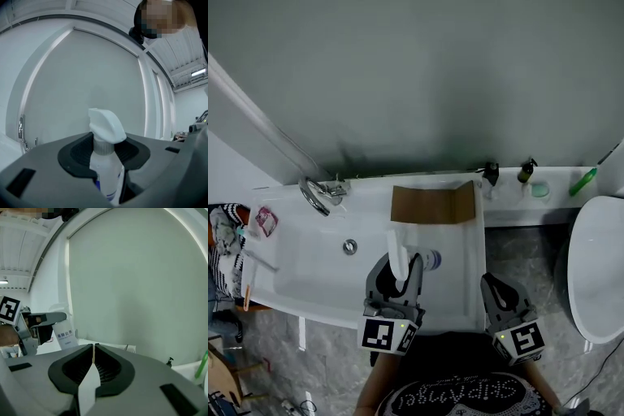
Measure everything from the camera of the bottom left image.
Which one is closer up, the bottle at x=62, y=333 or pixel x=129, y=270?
the bottle at x=62, y=333

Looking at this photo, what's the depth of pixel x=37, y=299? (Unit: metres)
1.311 m

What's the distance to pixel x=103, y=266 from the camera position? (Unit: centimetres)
61.1 cm

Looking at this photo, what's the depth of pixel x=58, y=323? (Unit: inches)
6.9 in

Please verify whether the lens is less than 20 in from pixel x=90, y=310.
nope

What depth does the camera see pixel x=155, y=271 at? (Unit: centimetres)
42.3 cm

